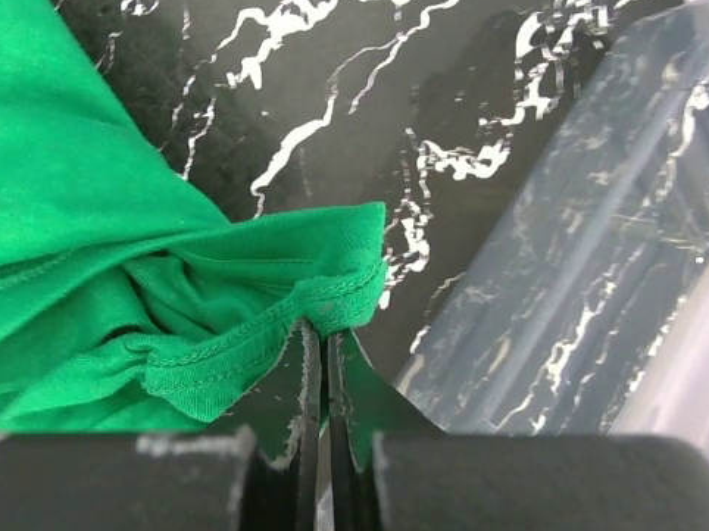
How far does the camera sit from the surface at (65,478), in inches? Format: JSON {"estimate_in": 1.3}
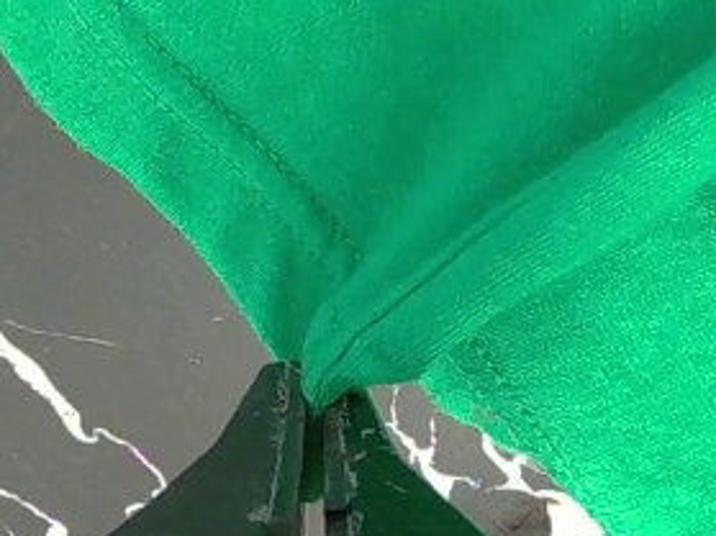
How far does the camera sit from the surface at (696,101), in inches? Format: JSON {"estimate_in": 4.8}
